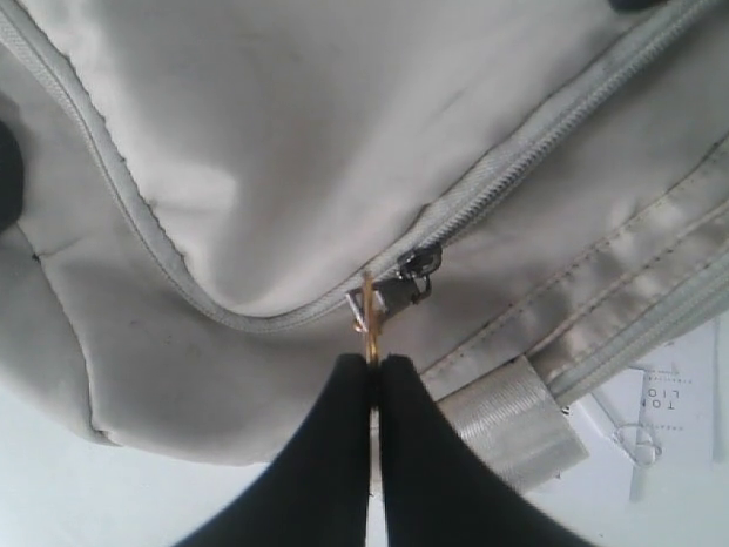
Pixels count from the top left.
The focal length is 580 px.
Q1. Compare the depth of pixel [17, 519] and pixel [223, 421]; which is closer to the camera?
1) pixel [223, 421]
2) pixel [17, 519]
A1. 1

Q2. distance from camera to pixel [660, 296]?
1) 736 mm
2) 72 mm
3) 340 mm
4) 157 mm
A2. 4

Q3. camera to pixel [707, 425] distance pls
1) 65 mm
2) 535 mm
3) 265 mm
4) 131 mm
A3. 3

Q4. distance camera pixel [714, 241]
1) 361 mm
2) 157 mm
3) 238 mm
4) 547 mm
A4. 2

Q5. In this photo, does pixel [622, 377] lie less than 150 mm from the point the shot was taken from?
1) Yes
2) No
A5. 2

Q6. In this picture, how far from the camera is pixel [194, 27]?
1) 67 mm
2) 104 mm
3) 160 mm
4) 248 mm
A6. 3

